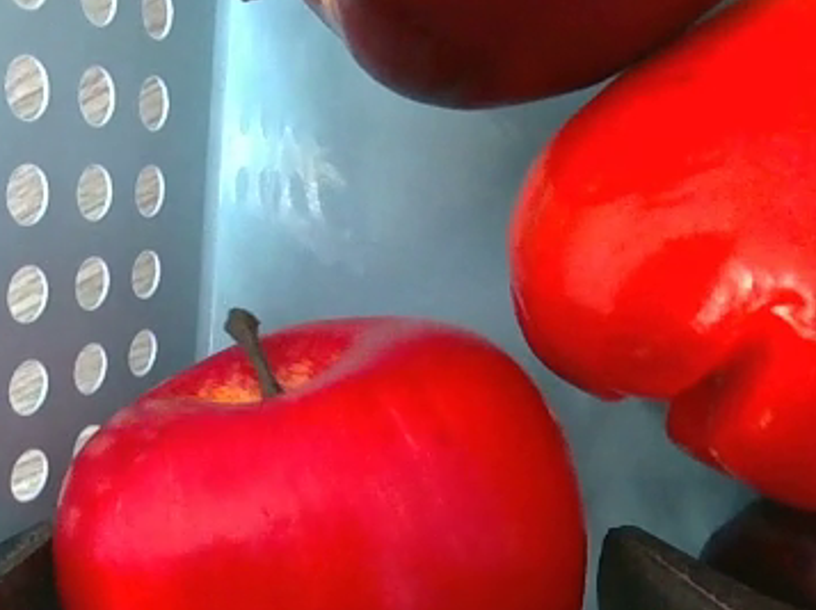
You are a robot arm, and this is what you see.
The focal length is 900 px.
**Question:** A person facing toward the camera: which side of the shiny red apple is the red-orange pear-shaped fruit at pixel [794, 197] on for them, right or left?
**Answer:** Left

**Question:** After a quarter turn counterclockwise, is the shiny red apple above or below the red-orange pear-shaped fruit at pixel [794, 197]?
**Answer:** Below

